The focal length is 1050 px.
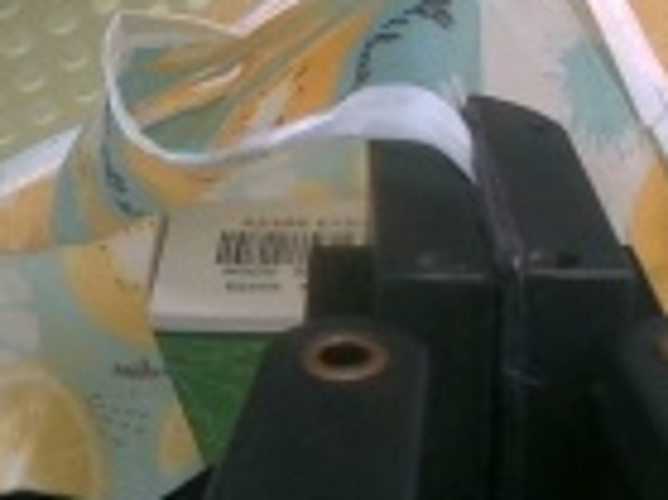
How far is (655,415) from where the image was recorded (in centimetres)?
6.7

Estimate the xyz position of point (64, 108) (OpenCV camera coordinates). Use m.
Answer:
(-0.086, -0.046, 0.336)

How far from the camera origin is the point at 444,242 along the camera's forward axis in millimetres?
86

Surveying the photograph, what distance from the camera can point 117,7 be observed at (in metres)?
0.320

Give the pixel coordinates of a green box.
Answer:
[237,286]

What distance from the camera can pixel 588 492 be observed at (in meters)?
0.084

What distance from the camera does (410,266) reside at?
8.2 cm

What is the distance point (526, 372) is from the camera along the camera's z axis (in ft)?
0.267

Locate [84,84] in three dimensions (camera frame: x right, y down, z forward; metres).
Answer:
(-0.080, -0.053, 0.332)

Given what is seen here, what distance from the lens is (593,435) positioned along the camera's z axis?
3.21 inches

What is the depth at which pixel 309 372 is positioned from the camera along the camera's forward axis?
0.234 feet
